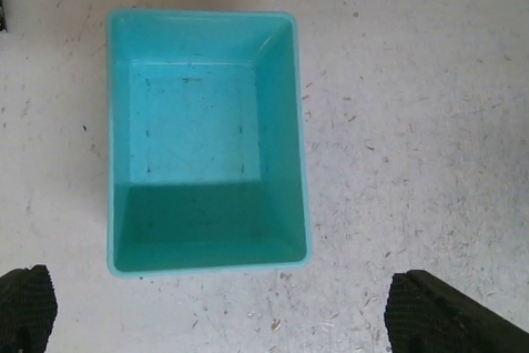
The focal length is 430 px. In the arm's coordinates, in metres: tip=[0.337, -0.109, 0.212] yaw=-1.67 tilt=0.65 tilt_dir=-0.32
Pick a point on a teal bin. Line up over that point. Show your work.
Teal bin: at (209, 175)
Spot straight below the gripper: (181, 249)
Offset right in the picture ≈ 0.020 m
Offset up in the picture ≈ 0.048 m
Picture right, in the arm's axes = (cos(yaw), sin(yaw)) = (cos(-1.67), sin(-1.67)) = (-0.099, -0.995)
Picture up, in the arm's axes = (-sin(yaw), cos(yaw)) = (0.995, -0.099)
Move = offset right × picture right + offset up × picture up = 0.020 × (-0.099, -0.995) + 0.048 × (0.995, -0.099) = (0.046, -0.025) m
Goal = tip + move = (0.337, -0.109) + (0.046, -0.025) = (0.383, -0.134) m
Distance to move = √(0.046² + (-0.025)²) = 0.052 m
Lined up already (within 0.02 m)? 0.052 ≥ 0.02, so no
